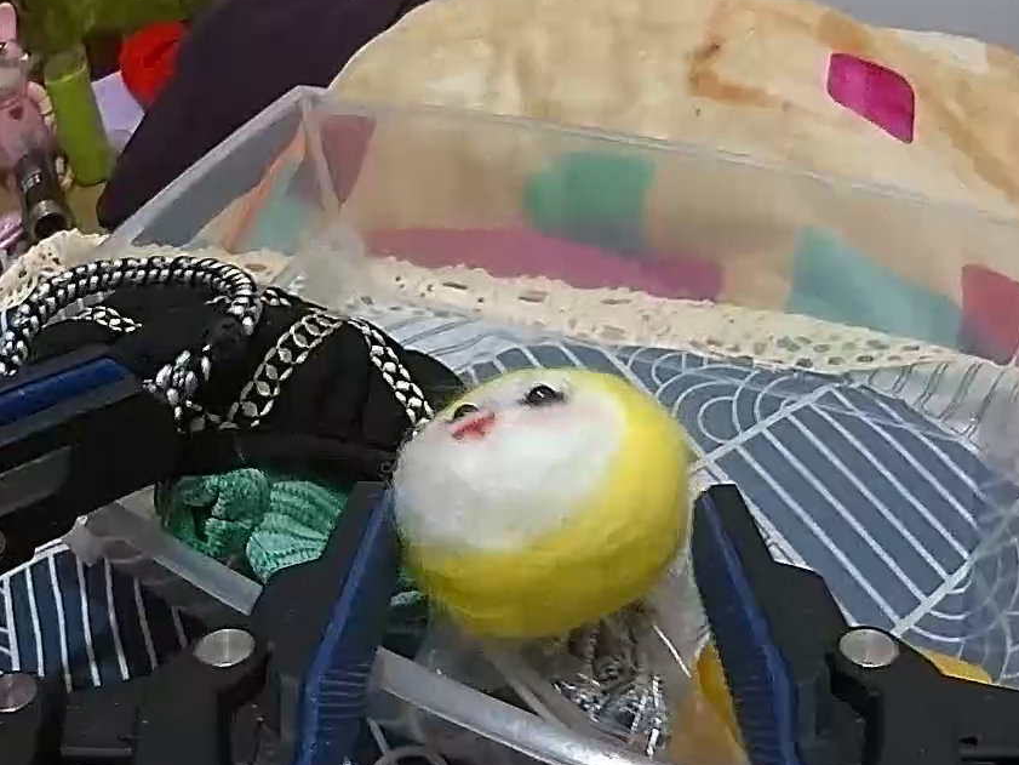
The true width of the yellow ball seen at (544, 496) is 4cm.
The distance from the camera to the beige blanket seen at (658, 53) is 60cm.
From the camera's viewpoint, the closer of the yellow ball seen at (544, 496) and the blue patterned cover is the yellow ball.
